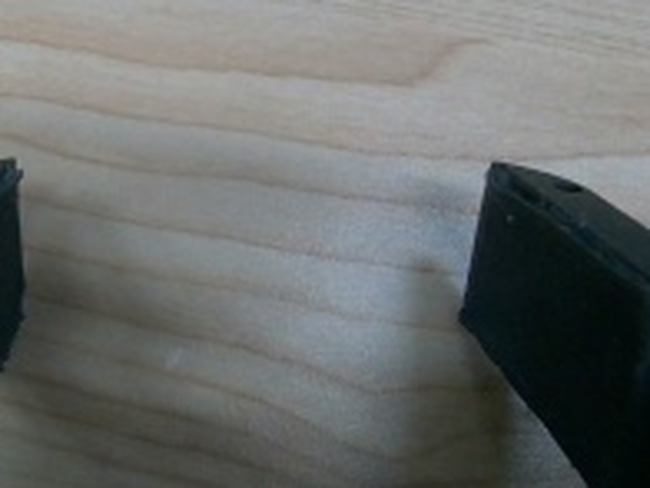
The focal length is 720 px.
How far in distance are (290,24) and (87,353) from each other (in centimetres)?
7.0

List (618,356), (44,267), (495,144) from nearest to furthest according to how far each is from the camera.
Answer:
(618,356) < (44,267) < (495,144)

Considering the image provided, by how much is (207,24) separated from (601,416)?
8.9 cm

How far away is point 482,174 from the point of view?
0.409ft

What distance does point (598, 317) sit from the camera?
0.253 ft

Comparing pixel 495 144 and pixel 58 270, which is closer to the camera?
pixel 58 270

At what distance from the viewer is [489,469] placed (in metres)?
0.10

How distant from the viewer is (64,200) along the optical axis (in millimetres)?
109

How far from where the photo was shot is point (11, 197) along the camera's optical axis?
7.9 cm

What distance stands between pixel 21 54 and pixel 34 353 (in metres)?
0.06

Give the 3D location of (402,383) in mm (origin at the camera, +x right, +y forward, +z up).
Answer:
(10, 107, -19)

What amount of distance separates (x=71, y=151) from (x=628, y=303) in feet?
0.27

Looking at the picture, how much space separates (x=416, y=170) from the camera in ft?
0.40

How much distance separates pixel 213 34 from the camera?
127mm

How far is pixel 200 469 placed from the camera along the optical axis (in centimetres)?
9.7

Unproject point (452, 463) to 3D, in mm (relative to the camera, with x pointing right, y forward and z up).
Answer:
(16, 104, -29)

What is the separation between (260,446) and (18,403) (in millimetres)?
34

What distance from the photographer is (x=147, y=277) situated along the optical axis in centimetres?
10.6

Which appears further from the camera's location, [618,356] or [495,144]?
[495,144]

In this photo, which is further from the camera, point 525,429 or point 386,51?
point 386,51

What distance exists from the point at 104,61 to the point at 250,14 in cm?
2.9

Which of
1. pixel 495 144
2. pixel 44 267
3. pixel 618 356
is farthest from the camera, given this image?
pixel 495 144

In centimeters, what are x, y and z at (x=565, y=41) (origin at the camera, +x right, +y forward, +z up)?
(4.3, 14.0, 3.7)
